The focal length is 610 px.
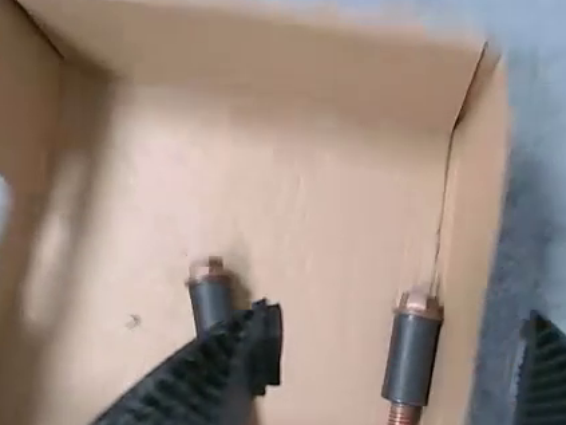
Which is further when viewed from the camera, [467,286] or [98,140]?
[98,140]

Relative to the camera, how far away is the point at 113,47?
0.25 m

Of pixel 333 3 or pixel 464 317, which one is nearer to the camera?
pixel 464 317

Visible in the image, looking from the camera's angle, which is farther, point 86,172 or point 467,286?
point 86,172

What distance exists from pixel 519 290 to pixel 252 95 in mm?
138

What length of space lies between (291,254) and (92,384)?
95 millimetres

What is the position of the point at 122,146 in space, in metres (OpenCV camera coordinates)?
(-0.068, -0.028, 0.267)

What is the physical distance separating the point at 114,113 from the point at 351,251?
0.12 meters

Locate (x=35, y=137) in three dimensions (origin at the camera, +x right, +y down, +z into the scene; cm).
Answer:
(-10.1, -3.1, 26.0)

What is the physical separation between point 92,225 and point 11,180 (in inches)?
1.37

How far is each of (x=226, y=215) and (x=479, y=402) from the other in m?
0.13

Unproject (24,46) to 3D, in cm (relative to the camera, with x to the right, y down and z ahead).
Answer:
(-10.0, -6.4, 24.7)

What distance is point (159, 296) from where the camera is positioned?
250 millimetres

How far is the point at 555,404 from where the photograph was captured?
0.308 ft

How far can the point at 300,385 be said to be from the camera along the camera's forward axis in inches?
9.29

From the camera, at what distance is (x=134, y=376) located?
0.25 meters

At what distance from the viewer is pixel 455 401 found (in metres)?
0.20

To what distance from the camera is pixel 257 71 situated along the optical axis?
0.804ft

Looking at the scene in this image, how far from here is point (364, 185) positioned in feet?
0.82

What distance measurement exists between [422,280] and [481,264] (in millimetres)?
35

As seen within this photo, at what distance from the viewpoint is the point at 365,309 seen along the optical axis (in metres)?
0.24
